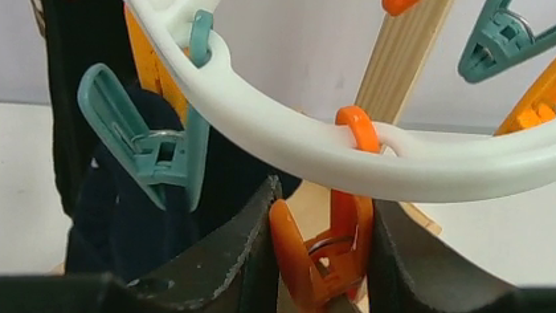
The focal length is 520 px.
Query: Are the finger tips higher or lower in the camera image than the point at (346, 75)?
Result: lower
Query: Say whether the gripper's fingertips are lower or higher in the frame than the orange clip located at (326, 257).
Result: higher
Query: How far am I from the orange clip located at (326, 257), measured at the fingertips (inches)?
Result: 1.3
